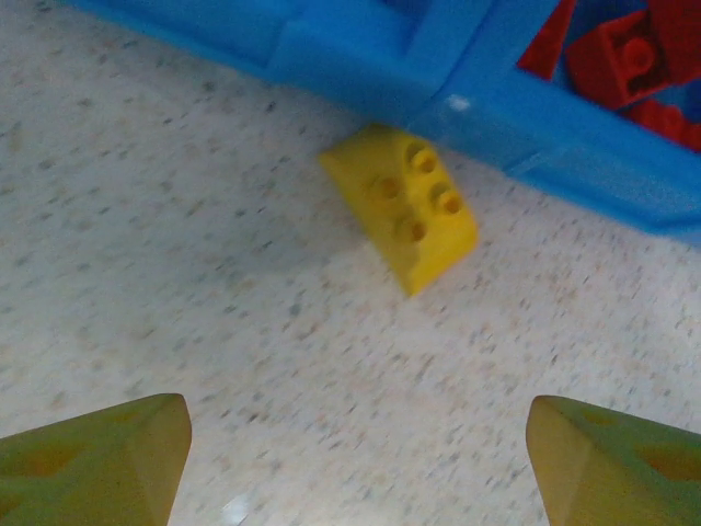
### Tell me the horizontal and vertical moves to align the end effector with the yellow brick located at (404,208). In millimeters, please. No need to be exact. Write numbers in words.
Right by sixteen millimetres, up by twenty-three millimetres.

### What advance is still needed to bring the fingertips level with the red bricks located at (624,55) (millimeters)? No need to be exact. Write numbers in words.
One hundred twenty-one millimetres.

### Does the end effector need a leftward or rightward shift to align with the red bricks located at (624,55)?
Right.

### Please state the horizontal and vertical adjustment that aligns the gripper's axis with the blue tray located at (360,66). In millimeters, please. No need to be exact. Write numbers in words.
Right by zero millimetres, up by sixty-eight millimetres.

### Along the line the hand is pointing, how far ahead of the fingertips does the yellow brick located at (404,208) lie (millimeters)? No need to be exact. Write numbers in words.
Seventy millimetres.

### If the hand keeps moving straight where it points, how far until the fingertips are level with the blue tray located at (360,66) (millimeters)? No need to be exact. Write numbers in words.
Fifty-one millimetres.

